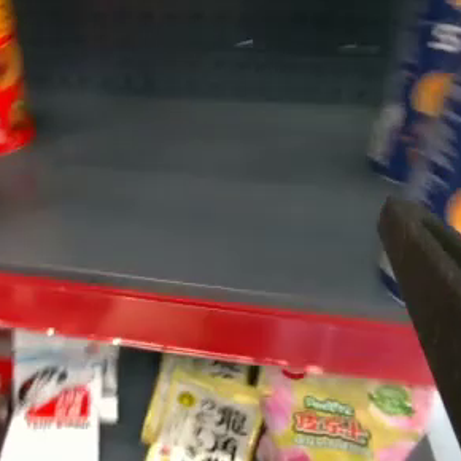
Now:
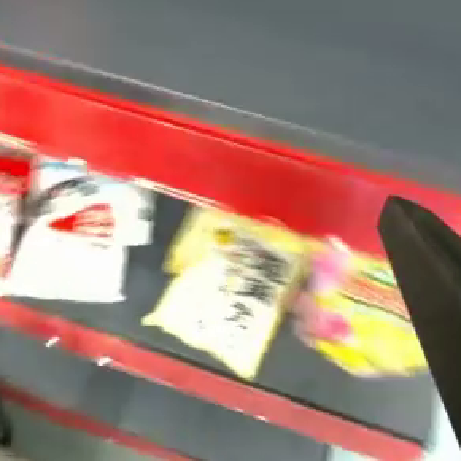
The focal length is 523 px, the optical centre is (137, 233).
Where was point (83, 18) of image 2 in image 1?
[54, 236]
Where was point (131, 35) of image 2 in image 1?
[88, 243]
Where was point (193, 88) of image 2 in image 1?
[134, 271]
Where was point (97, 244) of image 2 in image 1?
[72, 424]
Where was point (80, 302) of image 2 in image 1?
out of view
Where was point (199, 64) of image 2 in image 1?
[136, 256]
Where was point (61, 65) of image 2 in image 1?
[44, 268]
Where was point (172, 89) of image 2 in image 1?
[121, 274]
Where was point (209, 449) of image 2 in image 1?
out of view
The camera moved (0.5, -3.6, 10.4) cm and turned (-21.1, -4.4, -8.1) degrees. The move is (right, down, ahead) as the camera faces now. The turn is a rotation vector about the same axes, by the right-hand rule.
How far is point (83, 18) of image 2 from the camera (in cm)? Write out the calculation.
Same point in image 1: (54, 236)
Lens distortion: small
With the camera's turn undone = (54, 236) rotated by (21.1, 4.4, 8.1) degrees = (105, 26)
Parallax in x = 105 − 83 = 22 px
Pixels from centre = 105 − 137 = -32 px
Depth = (focal length × move right − pixels from centre × move ahead) / parallax = (523 × 0.5 − (-32) × 10.4) / 22 = (261.5 − (-332.8)) / 22 = 594.3 / 22 = 27.0 cm
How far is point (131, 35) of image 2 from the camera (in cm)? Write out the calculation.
Same point in image 1: (88, 243)
Lens distortion: small
With the camera's turn undone = (88, 243) rotated by (21.1, 4.4, 8.1) degrees = (140, 39)
Parallax in x = 140 − 131 = 9 px, too small to triangulate
Depth ≈ 25.7 cm
